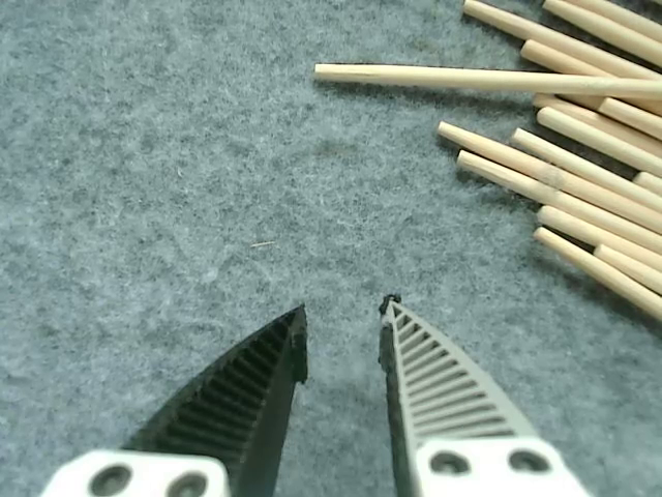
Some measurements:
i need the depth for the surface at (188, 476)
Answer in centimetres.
I'd estimate 6.9 centimetres.
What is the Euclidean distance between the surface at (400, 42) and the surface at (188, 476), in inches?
It comes to 5.5 inches.
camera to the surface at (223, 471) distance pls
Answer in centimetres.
I'd estimate 7.0 centimetres.
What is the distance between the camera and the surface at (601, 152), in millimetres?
Roughly 146 millimetres.
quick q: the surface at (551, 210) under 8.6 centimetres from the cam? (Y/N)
N
